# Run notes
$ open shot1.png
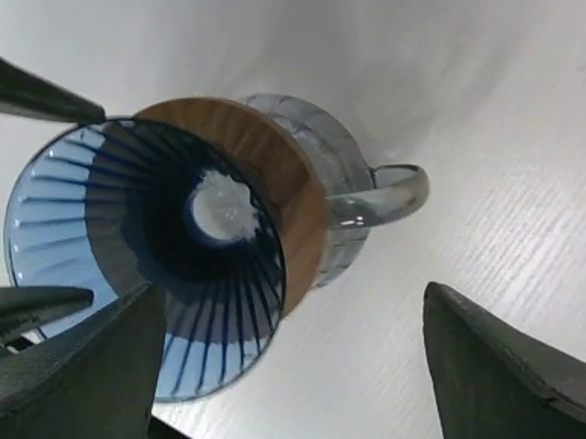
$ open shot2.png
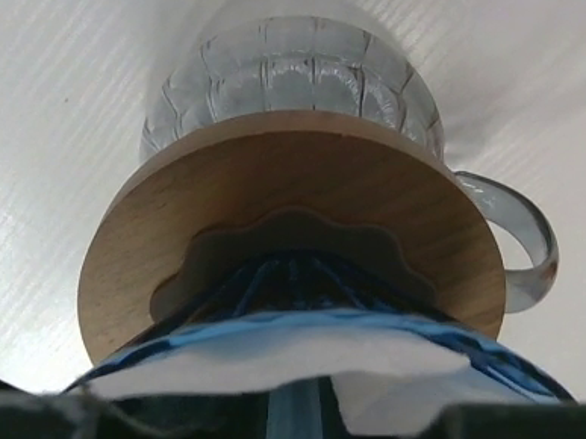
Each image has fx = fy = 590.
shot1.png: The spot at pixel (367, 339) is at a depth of 34 cm.
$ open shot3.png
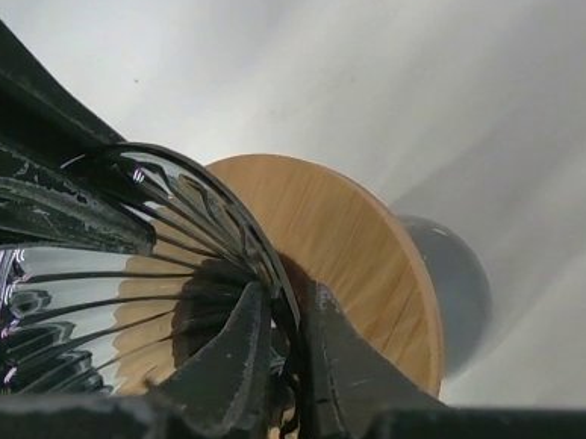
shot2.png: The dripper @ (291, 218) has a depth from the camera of 12 cm.
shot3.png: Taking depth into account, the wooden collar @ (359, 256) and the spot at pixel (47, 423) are 14 cm apart.
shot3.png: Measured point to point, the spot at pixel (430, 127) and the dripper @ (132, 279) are 18 cm apart.
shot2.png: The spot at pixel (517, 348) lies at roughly 30 cm from the camera.
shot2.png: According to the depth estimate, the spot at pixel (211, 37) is 21 cm from the camera.
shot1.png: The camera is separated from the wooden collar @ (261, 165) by 22 cm.
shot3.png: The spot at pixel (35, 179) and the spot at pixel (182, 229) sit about 4 cm from each other.
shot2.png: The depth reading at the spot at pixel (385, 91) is 18 cm.
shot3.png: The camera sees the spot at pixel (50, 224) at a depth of 15 cm.
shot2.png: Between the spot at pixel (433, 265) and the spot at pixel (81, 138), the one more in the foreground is the spot at pixel (433, 265).
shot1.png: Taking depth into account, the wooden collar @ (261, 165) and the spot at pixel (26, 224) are 8 cm apart.
